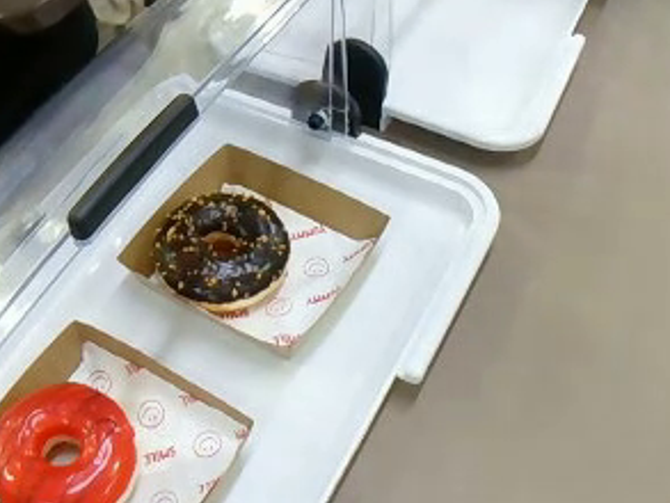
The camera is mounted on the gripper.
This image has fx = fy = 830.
Q: What's the camera depth reading for the spot at (604, 106) (mm)? Tell me briefly.
A: Roughly 837 millimetres from the viewpoint.
Q: how far away is the spot at (282, 177) from the camera in this shot
Use mm. Tell me briefly.
A: It's about 632 millimetres away.
Q: What distance is the spot at (394, 412) from the camera at (mm)? Tell me briefly.
A: About 545 millimetres.
Q: What distance separates the spot at (225, 156) from the camera (mm)? Tell me briefly.
A: The camera is 642 millimetres from the spot at (225, 156).
Q: how far is it the spot at (394, 412) to the spot at (604, 106)
Use mm. Tell me briefly.
A: 463 millimetres
Q: Taking depth into account, what's the distance between the spot at (465, 396) and the spot at (225, 156) (mm)? Tell me briefly.
A: Around 260 millimetres, point to point.
